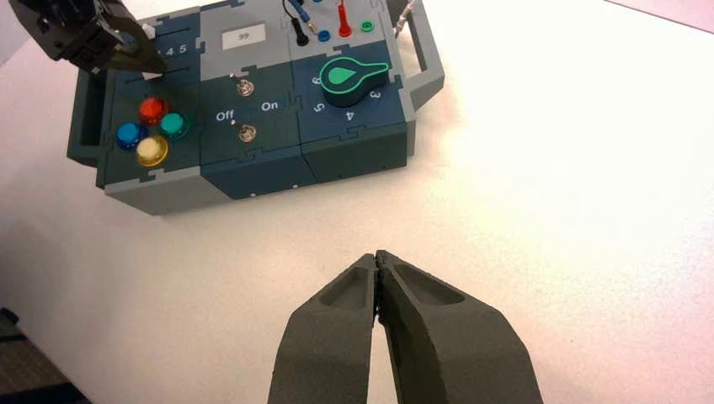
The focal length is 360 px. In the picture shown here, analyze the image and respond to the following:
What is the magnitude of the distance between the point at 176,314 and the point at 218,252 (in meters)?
0.079

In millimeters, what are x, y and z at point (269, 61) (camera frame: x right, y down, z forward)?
(-92, -146, 378)

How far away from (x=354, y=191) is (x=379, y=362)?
18.2cm

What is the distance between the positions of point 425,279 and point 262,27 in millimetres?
382

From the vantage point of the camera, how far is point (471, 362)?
70mm

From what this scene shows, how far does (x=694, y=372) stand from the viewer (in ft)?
1.035

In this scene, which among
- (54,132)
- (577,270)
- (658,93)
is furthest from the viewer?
(54,132)

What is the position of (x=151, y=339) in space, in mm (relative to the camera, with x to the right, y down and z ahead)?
(-222, 152, 385)

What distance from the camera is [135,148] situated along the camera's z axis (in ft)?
1.182

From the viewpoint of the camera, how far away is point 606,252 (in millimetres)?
356

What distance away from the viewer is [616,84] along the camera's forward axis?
1.359 feet

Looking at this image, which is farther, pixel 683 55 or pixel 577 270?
pixel 683 55

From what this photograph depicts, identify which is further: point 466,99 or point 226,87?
point 466,99

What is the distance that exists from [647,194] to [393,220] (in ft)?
0.870

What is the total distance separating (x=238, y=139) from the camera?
13.78 inches

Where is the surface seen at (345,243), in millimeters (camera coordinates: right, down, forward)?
(-11, 48, 393)

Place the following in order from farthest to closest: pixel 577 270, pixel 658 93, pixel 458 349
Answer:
pixel 658 93 → pixel 577 270 → pixel 458 349

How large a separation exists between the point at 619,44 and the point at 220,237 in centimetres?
53.2

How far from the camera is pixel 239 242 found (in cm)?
40.9

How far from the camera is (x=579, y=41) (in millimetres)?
440

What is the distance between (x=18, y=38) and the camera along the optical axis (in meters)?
0.563

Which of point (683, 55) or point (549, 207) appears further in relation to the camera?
point (683, 55)

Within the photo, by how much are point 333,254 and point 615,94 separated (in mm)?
372
